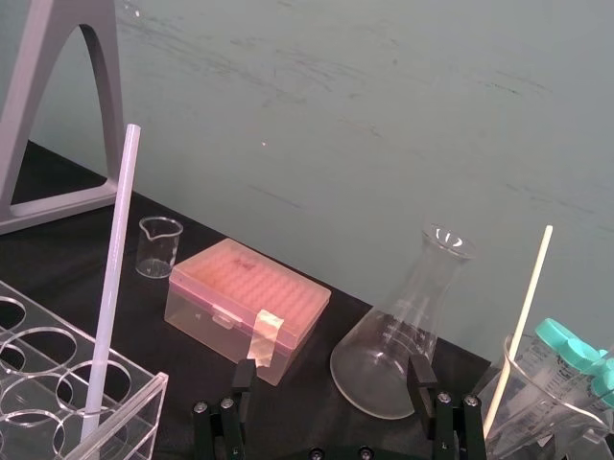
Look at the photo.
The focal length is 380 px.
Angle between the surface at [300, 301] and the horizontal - 2 deg
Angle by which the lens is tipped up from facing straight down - 66 deg
